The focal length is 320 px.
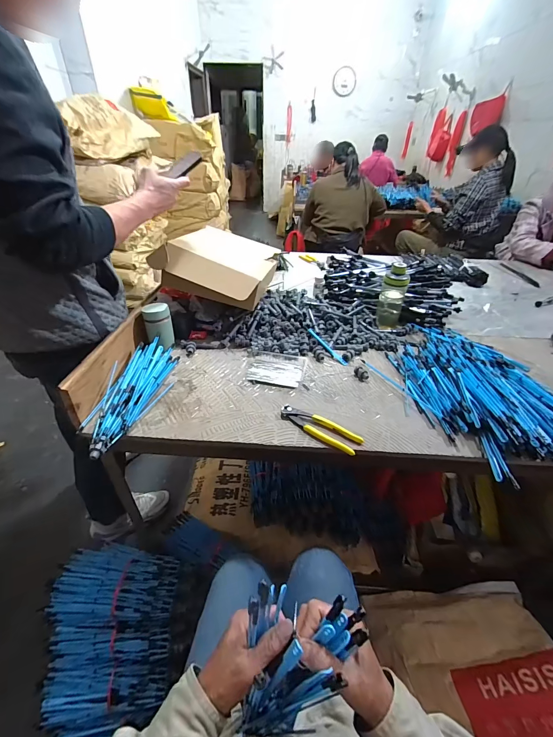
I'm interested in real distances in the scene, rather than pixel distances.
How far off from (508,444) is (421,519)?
54.3 cm

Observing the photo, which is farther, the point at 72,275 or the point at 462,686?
the point at 462,686

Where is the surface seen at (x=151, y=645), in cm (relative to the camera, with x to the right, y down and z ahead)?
(-28.8, 63.9, 73.0)

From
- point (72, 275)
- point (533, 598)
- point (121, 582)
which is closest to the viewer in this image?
point (72, 275)

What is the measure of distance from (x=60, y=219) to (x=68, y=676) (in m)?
0.960

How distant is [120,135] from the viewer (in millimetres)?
2083

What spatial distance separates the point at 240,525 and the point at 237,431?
586mm

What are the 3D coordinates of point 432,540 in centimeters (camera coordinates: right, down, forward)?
(48.5, 53.3, 98.4)

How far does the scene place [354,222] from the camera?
6.109 ft

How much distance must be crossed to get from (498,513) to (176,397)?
3.531ft

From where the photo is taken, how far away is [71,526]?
1.277 m

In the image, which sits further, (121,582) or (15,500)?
(15,500)

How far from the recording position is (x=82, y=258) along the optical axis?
56.4 cm

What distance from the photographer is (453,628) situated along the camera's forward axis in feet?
2.590

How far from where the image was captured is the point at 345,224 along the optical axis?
188.6cm

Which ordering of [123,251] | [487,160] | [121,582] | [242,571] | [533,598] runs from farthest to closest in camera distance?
[123,251] → [487,160] → [533,598] → [121,582] → [242,571]

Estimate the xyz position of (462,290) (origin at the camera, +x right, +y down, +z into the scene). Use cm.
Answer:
(65.7, -27.5, 112.1)

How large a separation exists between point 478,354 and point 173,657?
980 mm

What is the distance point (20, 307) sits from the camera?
2.044ft

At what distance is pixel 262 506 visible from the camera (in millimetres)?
988

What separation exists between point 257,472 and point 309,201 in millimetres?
1667

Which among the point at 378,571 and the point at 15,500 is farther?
the point at 15,500

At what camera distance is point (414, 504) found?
941mm
